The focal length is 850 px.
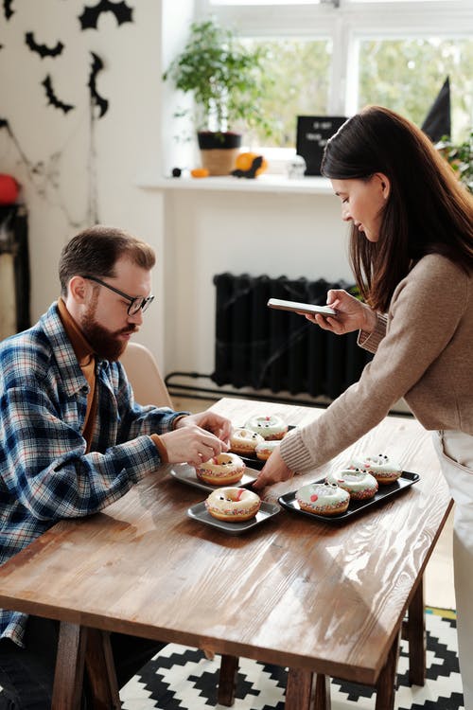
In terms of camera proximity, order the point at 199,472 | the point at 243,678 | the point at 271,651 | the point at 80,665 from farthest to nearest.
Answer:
the point at 243,678 → the point at 199,472 → the point at 80,665 → the point at 271,651

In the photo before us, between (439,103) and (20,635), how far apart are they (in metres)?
3.03

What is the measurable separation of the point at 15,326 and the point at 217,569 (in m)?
3.15

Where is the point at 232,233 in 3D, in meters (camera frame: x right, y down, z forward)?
(-0.02, -0.60, 4.20)

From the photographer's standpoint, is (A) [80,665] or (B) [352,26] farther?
(B) [352,26]

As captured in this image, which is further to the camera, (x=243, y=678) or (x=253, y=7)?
(x=253, y=7)

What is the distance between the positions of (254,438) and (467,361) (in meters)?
0.54

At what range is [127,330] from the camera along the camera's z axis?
1788mm

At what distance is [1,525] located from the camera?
1591 millimetres

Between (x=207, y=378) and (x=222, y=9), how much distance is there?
5.94ft

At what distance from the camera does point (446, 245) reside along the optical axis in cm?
150

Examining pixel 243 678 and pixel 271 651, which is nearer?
pixel 271 651

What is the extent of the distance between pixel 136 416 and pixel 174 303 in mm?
2413

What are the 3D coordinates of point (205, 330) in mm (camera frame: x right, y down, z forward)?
(-157, -123, 4344)

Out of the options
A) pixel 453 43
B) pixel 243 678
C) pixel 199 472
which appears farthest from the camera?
pixel 453 43

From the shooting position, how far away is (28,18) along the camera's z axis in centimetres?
410

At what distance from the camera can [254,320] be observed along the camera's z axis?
4.05 metres

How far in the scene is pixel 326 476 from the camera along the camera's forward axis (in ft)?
5.44

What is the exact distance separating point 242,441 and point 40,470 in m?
0.50

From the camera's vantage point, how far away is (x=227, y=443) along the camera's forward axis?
73.8 inches

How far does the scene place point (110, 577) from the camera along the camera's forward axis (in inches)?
52.1

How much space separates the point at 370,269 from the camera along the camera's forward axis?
182cm

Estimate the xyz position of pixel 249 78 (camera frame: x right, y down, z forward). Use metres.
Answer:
(0.06, -1.32, 4.06)
